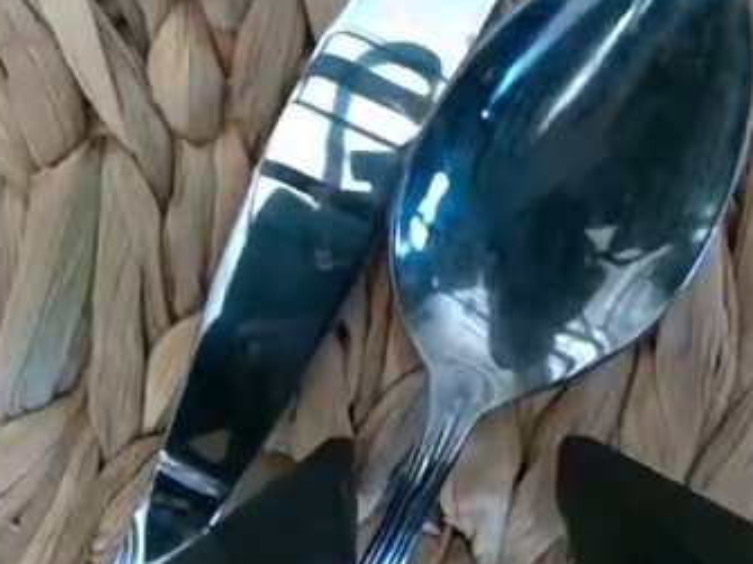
From the fingertips, the distance to the silver spoon near 572,156 comes to 0.05 m.
The separation between the fingertips and the silver knife near 286,246 measures 0.04 m.
